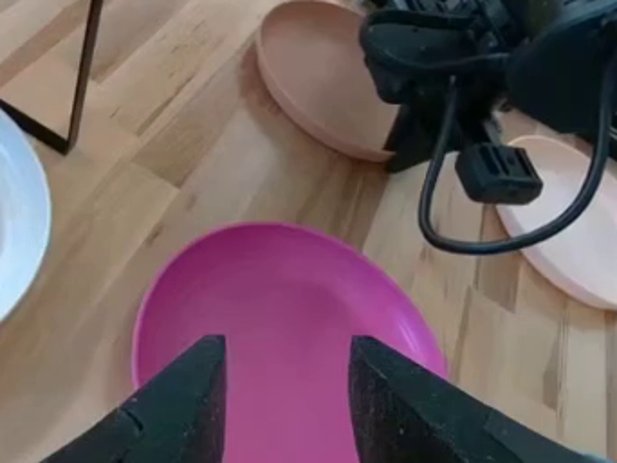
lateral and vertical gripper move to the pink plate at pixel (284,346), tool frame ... 1.4 cm to the right and 11.5 cm down
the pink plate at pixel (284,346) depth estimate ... 35.6 cm
